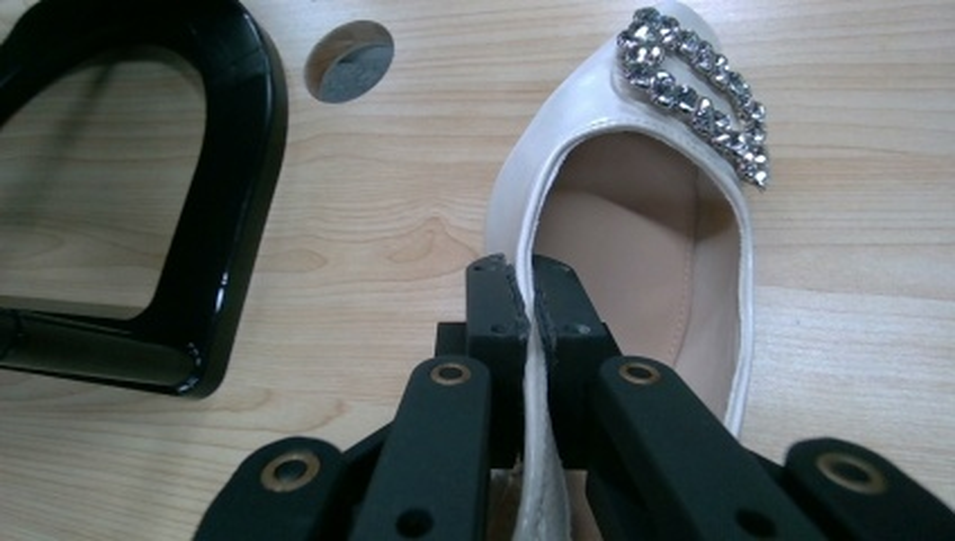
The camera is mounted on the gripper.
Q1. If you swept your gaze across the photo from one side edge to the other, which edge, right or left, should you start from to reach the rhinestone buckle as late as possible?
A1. left

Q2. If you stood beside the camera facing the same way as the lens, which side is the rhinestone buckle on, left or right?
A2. right

